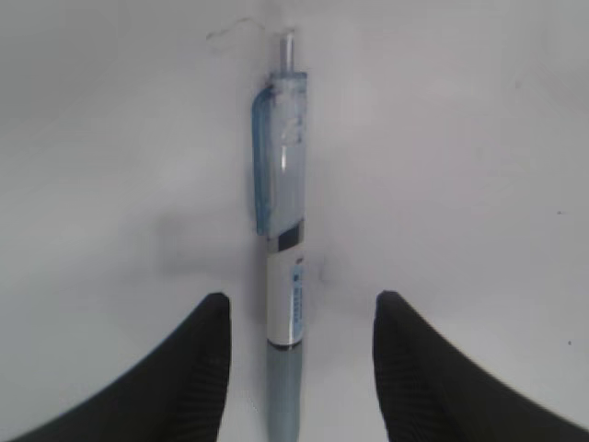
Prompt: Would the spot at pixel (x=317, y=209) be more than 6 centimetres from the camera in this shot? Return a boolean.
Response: True

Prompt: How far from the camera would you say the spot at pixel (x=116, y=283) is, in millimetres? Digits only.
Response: 145

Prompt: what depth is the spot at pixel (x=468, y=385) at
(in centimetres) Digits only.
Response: 7.6

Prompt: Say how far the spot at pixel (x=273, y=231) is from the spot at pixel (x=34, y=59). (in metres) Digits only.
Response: 0.081

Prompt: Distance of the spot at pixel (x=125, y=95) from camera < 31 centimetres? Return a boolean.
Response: True

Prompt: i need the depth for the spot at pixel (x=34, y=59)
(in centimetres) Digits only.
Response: 12.5

